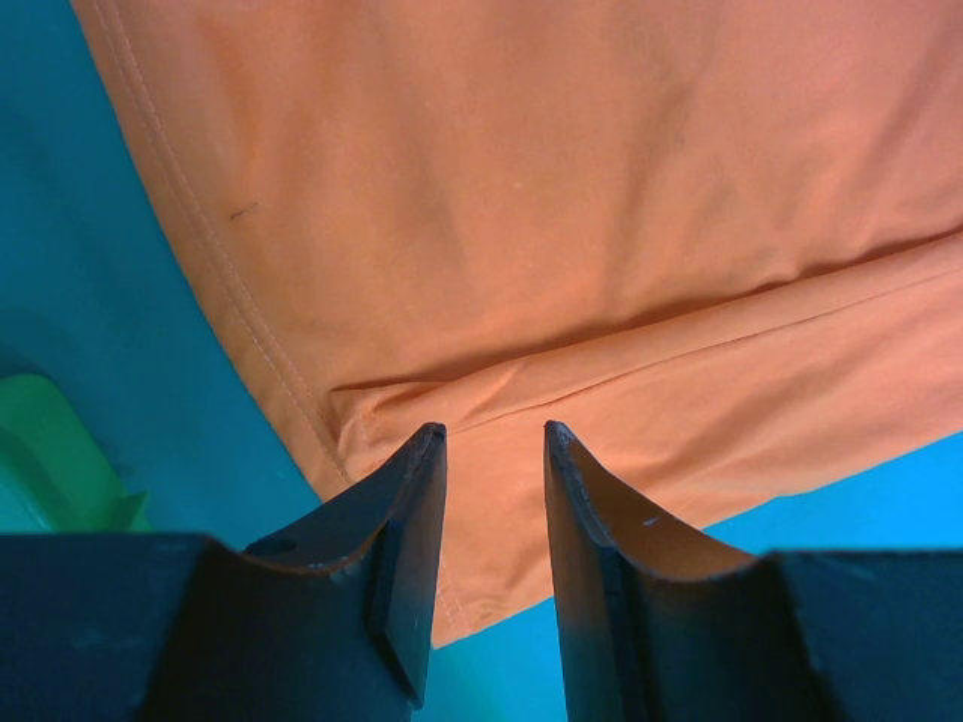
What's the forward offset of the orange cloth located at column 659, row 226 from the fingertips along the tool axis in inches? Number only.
3.6
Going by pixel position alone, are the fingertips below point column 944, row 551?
no
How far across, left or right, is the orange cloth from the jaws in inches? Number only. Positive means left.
-2.3
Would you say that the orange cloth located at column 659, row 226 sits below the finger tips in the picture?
no
